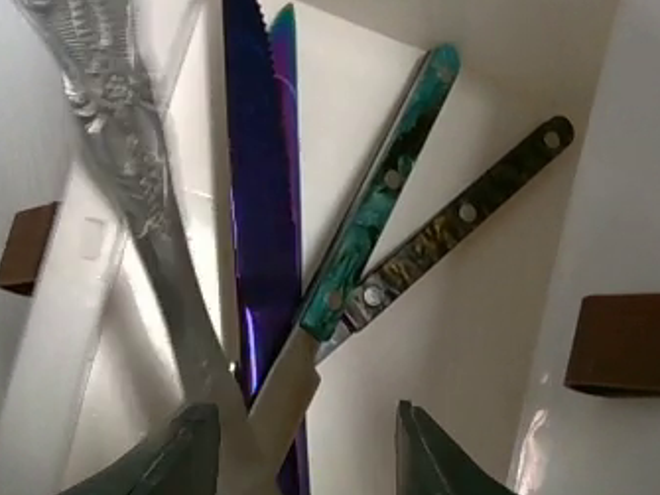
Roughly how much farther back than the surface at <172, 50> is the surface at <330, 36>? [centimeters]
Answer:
8.4 cm.
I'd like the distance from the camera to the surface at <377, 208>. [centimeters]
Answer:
24.8 cm.
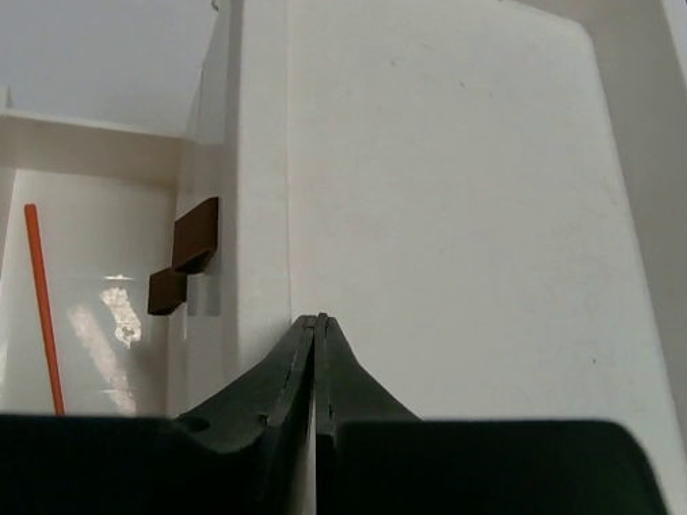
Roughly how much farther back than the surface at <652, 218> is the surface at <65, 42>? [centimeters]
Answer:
17.6 cm.
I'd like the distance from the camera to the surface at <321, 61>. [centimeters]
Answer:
20.3 cm.
